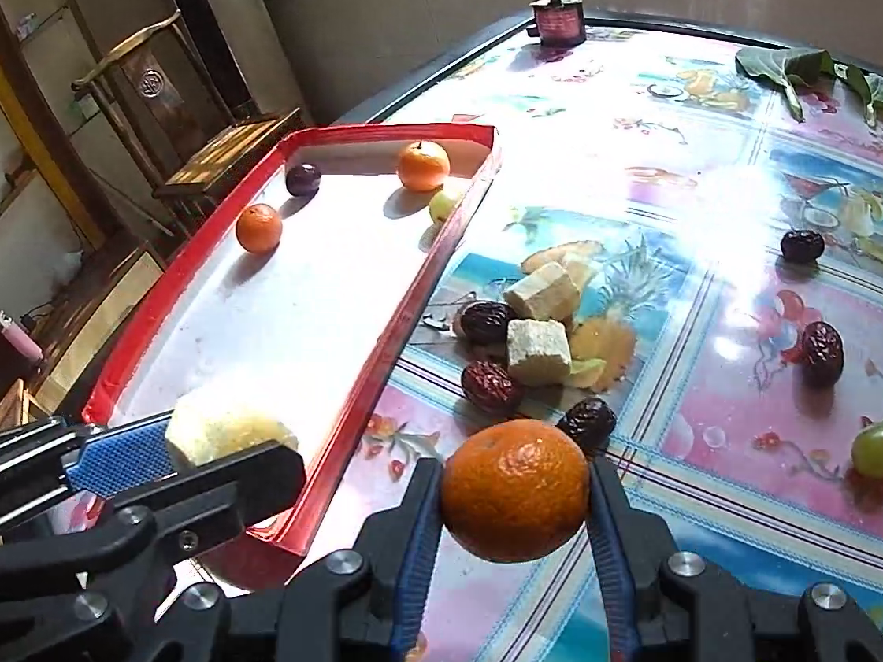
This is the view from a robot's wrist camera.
If a cursor that belongs on the tangerine at (x=514, y=485) sat on the green grape at (x=877, y=453) instead, which way would it be off, right or left?

right

If you moved each item into the custom-cut foam slot meant for the other, which would drop in easily, the small dark bottle at (x=558, y=9) or the green grape at (x=877, y=453)?

the green grape

If the green grape at (x=877, y=453) were nudged slightly to the left in the image, would the gap between it and the tangerine at (x=514, y=485) in the photo shrink?

yes

If the camera faces along -z, as in OpenGL, which would have the smaller z coordinate, the small dark bottle at (x=558, y=9) or the green grape at (x=877, y=453)?

the small dark bottle

To get the tangerine at (x=514, y=485) sharp after focusing on the green grape at (x=877, y=453), would the focus have to move farther out?

no

If a slot were cut just big enough for the small dark bottle at (x=558, y=9) to pass through lying flat, could the green grape at (x=877, y=453) also pass through it?

yes

